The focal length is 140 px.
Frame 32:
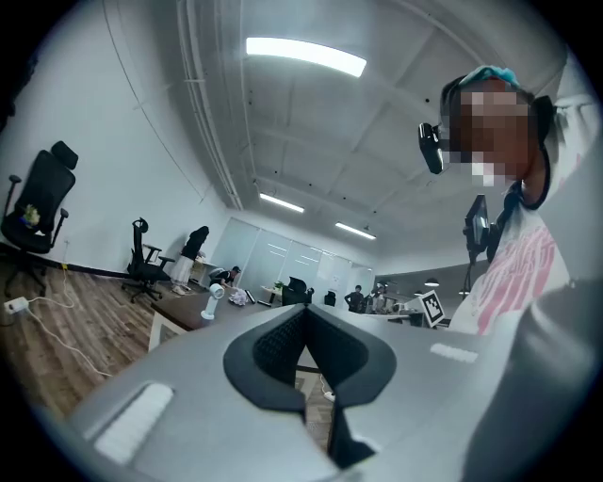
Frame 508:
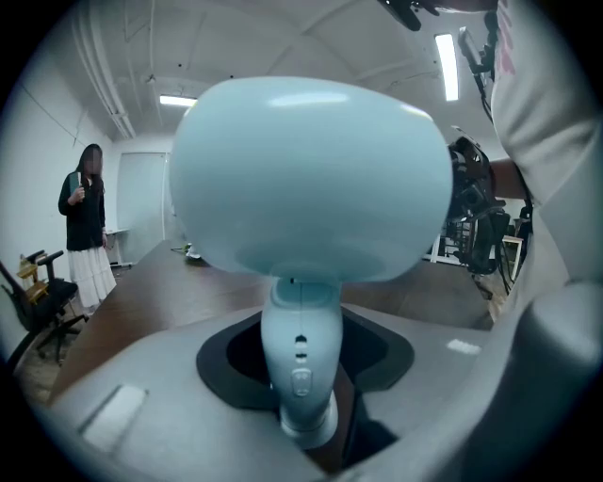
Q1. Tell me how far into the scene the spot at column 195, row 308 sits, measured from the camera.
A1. I'd estimate 0.18 m.

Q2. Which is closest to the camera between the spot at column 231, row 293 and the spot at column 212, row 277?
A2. The spot at column 231, row 293, by the look of it.

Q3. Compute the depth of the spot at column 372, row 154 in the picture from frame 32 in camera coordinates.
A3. The depth is 2.65 m.

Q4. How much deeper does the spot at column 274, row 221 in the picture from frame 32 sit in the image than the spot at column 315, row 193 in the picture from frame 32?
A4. I'd say 0.68 m.

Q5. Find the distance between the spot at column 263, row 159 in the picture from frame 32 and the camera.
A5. That's 3.68 m.

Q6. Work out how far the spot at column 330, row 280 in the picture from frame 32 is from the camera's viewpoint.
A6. Close to 4.69 m.

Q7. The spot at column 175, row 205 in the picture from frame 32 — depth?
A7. It's about 2.33 m away.

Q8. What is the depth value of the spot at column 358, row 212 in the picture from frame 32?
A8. About 4.42 m from the camera.

